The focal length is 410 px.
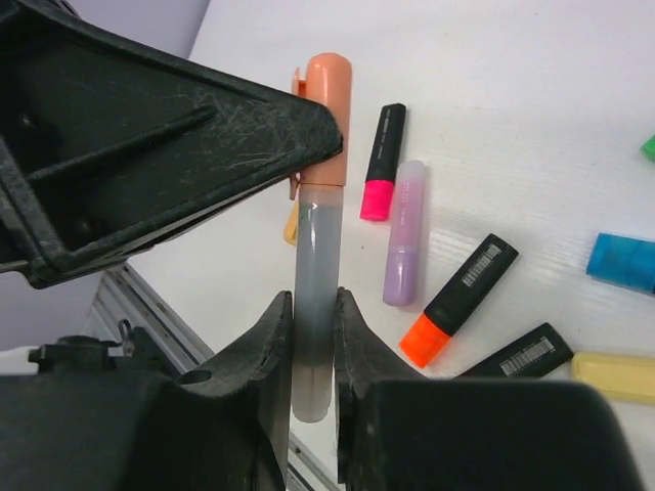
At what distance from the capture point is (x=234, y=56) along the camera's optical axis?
23.04 inches

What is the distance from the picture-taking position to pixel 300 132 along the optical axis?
0.382 ft

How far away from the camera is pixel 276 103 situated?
0.378 ft

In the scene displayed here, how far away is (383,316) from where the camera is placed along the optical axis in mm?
327

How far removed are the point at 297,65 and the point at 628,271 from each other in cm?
40.2

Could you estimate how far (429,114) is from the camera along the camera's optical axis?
339mm

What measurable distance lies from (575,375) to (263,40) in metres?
0.525

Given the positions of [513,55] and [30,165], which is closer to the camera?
[30,165]

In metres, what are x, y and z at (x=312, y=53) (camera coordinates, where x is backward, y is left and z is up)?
(-0.463, 0.019, 0.224)

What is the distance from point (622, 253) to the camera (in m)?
0.217

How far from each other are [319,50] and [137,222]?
0.407 meters

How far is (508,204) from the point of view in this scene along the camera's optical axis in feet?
0.915

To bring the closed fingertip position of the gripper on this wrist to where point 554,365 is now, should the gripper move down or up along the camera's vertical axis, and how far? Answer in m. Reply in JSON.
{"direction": "down", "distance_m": 0.049}

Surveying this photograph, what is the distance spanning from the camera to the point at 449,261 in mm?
299

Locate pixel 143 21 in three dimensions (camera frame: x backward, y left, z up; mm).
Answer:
(-638, 296, 361)

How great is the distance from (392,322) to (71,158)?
256 mm

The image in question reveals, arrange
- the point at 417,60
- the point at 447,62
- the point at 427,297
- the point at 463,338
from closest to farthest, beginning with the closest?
1. the point at 463,338
2. the point at 427,297
3. the point at 447,62
4. the point at 417,60

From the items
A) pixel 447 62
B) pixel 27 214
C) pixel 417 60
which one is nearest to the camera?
pixel 27 214

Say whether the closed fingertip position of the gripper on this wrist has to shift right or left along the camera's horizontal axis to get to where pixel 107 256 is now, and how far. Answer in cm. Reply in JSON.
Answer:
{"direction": "left", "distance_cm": 5.4}

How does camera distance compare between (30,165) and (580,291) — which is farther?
(580,291)

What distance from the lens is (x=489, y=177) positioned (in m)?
0.292

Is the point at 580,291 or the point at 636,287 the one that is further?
the point at 580,291

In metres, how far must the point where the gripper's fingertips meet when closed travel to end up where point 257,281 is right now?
0.301

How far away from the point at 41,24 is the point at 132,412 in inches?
4.59

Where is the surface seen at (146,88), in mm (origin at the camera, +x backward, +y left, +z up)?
(-112, 51, 45)

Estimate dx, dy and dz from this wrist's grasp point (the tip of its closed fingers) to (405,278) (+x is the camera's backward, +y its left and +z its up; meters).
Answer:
(-0.156, -0.063, -0.004)

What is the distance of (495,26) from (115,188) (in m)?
0.319
